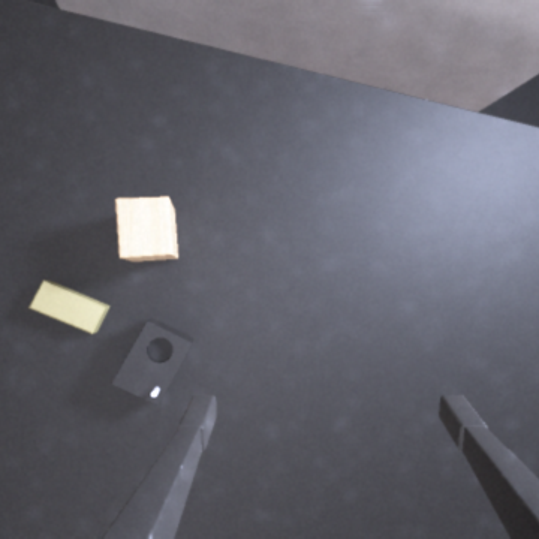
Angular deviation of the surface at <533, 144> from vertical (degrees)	90°
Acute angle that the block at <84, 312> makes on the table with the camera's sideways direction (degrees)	25°
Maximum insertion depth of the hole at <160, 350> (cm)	1.0 cm
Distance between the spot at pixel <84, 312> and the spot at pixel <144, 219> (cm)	11.1 cm
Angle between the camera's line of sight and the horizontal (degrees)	81°
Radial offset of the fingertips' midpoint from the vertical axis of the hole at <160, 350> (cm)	8.7 cm
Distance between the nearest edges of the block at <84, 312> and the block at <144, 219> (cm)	4.9 cm
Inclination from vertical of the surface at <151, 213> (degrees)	90°
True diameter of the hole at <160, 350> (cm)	2.4 cm
